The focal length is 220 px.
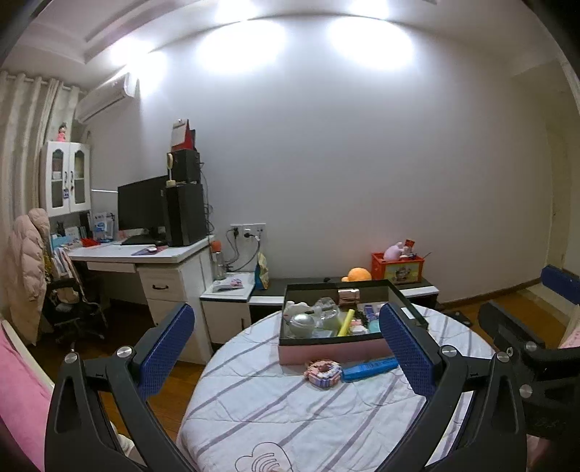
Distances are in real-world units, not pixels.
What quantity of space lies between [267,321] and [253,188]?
1.103 m

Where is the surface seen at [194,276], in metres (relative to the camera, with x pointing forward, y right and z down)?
(1.179, -0.509, 0.210)

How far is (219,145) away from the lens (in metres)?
1.402

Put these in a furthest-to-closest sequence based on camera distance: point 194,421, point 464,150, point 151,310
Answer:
1. point 464,150
2. point 151,310
3. point 194,421

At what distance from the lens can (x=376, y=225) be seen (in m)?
1.432

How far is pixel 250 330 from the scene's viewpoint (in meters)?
0.454

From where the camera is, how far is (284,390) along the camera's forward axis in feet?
0.933

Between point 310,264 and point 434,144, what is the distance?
1305 mm

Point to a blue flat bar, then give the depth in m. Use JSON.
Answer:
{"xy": [368, 366], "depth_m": 0.304}

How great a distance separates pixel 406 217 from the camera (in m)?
1.403

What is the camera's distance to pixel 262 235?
1.505 meters

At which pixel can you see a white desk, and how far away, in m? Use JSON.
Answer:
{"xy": [144, 261], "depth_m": 1.025}

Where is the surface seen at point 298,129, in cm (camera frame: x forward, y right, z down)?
(134.5, 9.4, -72.1)

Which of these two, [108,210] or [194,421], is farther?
[108,210]

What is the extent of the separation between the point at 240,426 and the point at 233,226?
4.488 feet

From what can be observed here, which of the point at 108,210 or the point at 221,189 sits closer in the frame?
the point at 221,189

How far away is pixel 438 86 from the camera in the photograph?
1154 mm

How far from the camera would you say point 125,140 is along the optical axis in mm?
1447

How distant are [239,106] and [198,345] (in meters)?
1.559

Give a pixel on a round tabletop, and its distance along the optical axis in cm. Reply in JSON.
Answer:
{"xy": [290, 410], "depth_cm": 24.5}

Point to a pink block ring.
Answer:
(323,373)
